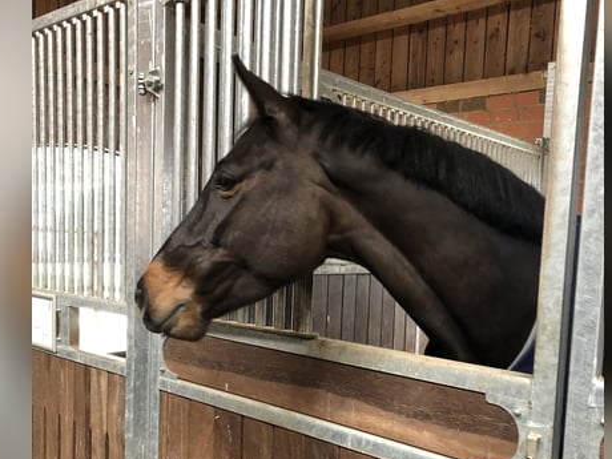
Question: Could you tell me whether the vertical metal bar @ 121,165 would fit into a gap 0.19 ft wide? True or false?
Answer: True.

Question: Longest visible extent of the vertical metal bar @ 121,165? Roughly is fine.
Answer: 3 ft.

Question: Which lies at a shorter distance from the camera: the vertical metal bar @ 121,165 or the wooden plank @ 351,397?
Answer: The wooden plank.

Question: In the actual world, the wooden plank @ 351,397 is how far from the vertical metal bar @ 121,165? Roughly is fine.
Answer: 4 ft.

